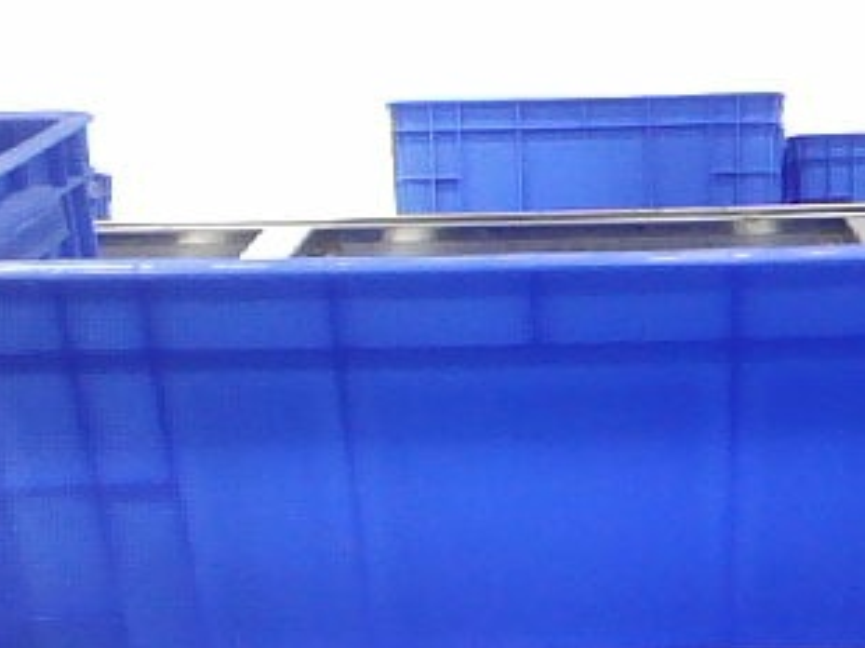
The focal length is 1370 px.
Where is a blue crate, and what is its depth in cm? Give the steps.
Position in the image: (632, 149)
Endpoints: (395, 158), (783, 149)
Apparent span = sqrt((783 - 395)**2 + (158 - 149)**2) = 388 px
Physical span ~ 42.1 cm
Depth = focal length * physical span / apparent span = 1370 * 42.1 / 388 = 148.7 cm
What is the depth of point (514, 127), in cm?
148.7
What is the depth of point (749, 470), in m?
0.500
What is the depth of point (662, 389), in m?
0.487
